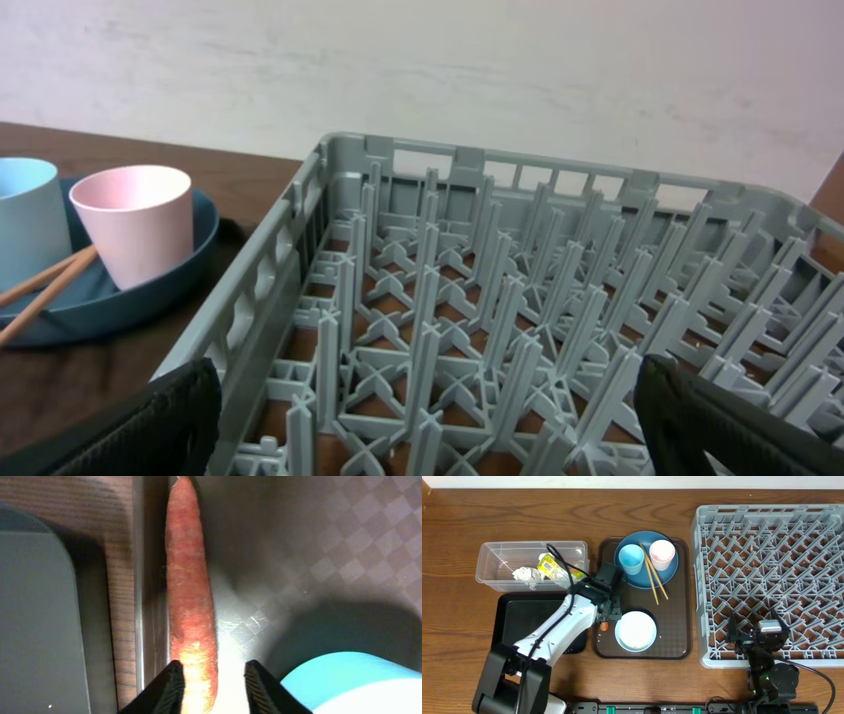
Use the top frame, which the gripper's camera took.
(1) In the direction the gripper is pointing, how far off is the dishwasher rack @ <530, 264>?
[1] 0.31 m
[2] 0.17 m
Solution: 1
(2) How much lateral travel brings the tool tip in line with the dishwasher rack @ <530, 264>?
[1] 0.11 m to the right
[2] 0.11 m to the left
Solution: 1
